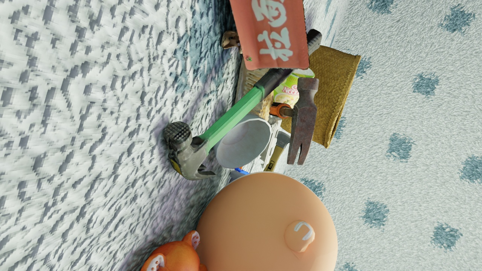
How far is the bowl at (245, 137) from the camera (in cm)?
58.2
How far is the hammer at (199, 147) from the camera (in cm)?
49.4
